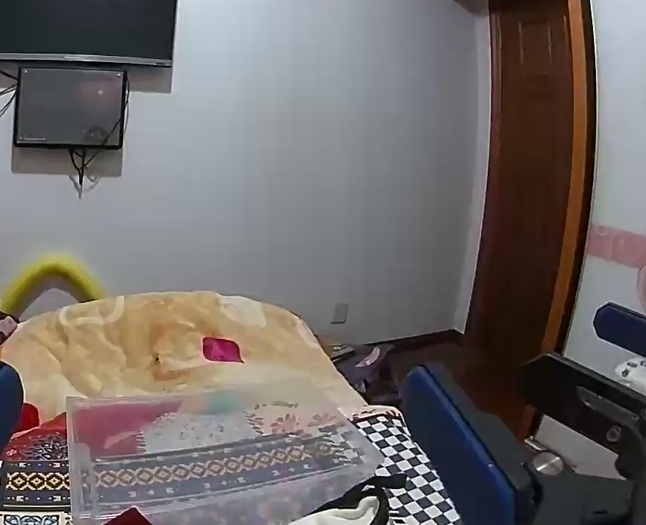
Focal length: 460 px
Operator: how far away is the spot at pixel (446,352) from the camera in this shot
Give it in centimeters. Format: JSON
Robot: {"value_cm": 250.0}
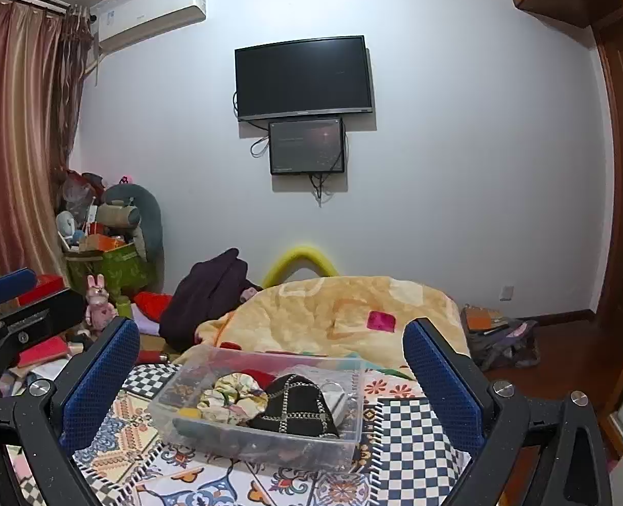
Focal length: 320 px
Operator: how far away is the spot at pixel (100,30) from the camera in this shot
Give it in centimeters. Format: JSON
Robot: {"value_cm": 143.9}
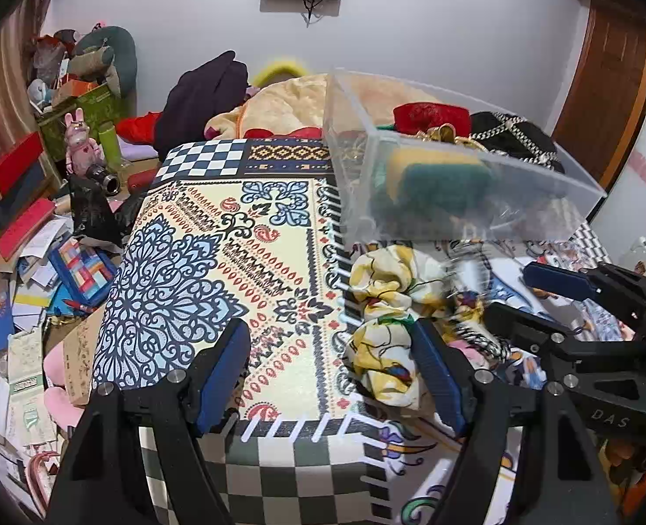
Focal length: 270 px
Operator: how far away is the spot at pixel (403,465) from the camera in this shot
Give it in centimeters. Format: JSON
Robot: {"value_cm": 9.0}
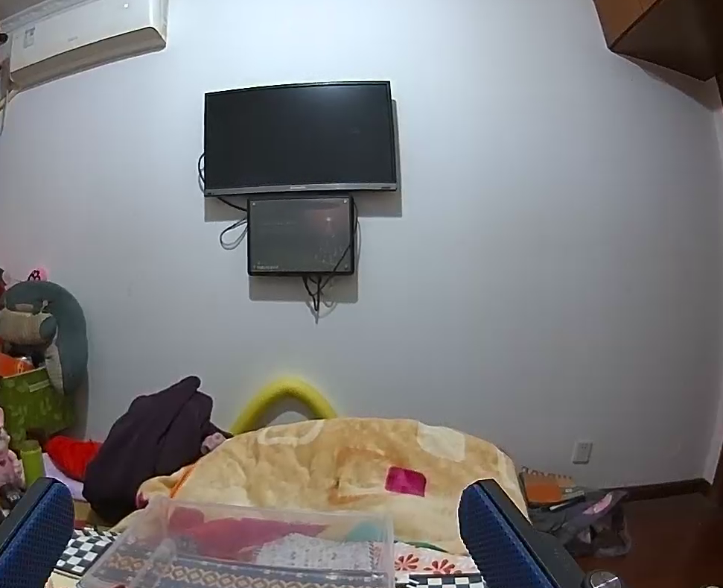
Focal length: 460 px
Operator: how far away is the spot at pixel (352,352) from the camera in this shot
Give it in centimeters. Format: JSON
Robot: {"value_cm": 175.5}
